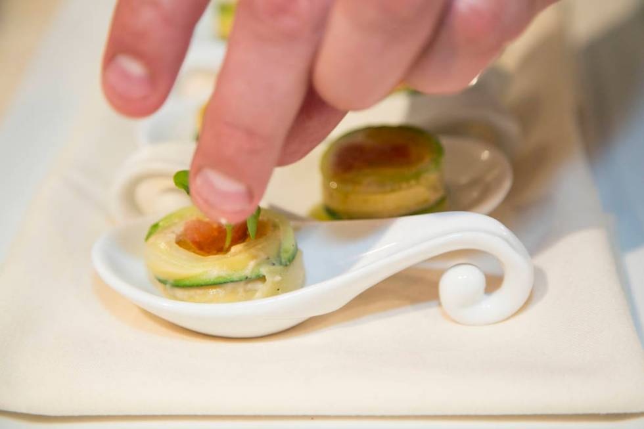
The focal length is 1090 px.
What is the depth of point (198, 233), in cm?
30.6
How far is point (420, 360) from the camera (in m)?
0.286
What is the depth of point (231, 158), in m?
0.245
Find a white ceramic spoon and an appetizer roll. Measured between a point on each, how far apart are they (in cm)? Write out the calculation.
White ceramic spoon: pixel (338, 270), depth ≈ 30.7 cm
Appetizer roll: pixel (223, 257), depth ≈ 29.4 cm
Offset across the image ≈ 3.2 cm
Depth offset = 30.7 - 29.4 = 1.3 cm
Total distance = √(offset across the image² + depth offset²) = √(3.2² + 1.3²) = 3.5 cm
